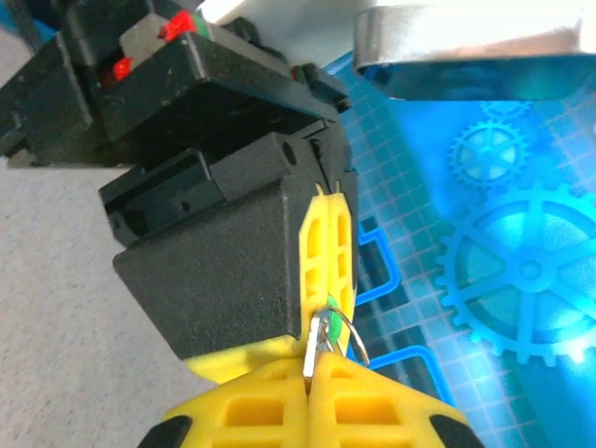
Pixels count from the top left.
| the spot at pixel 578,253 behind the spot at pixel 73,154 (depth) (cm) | 49.6 |
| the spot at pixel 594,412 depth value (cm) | 52.8 |
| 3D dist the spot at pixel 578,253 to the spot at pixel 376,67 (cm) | 65.9 |
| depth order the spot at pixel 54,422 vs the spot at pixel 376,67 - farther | spot at pixel 54,422 |
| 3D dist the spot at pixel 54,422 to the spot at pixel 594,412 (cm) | 69.2 |
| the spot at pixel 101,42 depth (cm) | 7.1 |
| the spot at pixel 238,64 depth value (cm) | 7.0 |
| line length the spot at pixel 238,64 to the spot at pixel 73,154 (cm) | 3.8 |
